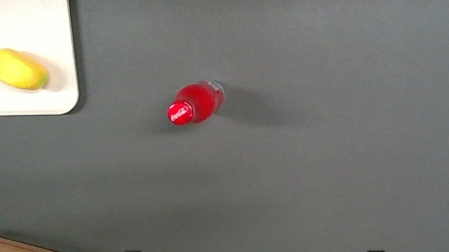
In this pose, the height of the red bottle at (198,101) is 17.3 centimeters.
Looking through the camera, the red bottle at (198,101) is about 47.8 centimeters away.
